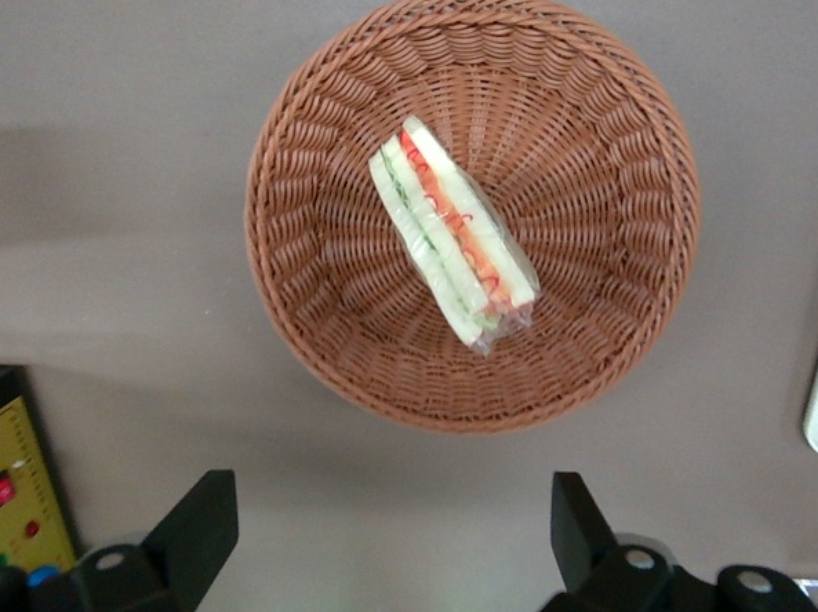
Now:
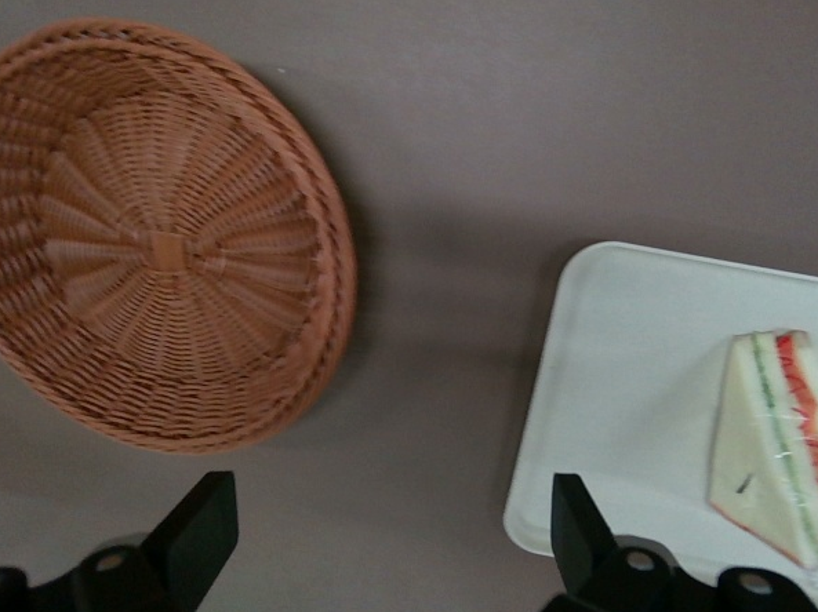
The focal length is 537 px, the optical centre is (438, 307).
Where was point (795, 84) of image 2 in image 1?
out of view
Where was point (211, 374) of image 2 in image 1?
[504, 349]
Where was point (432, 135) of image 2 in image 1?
[731, 58]
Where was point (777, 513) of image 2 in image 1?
out of view
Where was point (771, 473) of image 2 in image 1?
out of view
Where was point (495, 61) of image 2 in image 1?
out of view
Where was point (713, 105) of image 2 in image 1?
out of view
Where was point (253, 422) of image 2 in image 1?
[580, 384]
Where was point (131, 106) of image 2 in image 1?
[416, 88]
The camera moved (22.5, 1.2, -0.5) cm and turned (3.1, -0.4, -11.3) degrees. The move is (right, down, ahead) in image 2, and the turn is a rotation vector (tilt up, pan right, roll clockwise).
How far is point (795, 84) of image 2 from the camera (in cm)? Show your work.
Same point in image 1: out of view, so can't triangulate
Estimated depth ≈ 32.6 cm
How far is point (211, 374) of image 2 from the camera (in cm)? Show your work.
Same point in image 1: (504, 349)
Lens distortion: small
Without the rotation = (504, 349) rotated by (-3.1, 0.4, 11.3) degrees = (496, 391)
Shift in x = 496 − 211 = 285 px
Pixels from centre = 496 − 438 = 58 px
Depth = (focal length × move right − pixels from centre × move ahead) ÷ shift = (537 × 22.5 − 58 × (-0.5)) ÷ 285 = (12082.5 − (-29)) ÷ 285 = 12111.5 ÷ 285 = 42.5 cm
